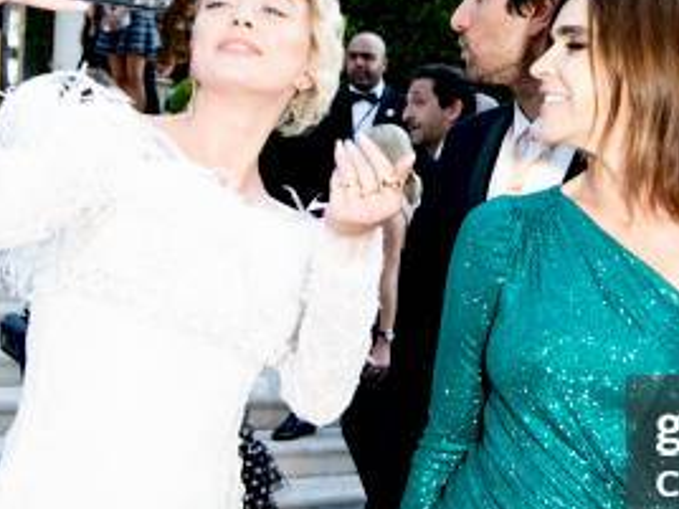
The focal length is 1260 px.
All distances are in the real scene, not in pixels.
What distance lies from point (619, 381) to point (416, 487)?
1.23 ft

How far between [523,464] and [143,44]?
7837 mm

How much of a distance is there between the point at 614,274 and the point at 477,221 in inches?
9.4

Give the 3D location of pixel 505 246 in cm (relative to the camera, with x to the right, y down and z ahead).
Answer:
(25, -1, 190)

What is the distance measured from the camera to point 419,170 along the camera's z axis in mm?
5681

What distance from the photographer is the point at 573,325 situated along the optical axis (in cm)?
181

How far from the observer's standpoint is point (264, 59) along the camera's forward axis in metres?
2.18

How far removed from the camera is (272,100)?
7.37 ft

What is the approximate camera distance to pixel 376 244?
6.88ft

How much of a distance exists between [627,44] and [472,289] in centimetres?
44

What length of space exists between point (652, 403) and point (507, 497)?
0.83ft

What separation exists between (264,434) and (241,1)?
4.35m

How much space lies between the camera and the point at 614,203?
1.93m

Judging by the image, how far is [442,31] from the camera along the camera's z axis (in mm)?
8836

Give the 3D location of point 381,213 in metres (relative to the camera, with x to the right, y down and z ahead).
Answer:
(0.07, -0.06, 1.97)

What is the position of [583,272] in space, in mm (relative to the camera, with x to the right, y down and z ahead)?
(362, 26, 1841)

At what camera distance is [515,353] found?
183 centimetres

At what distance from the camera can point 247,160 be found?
2258 mm
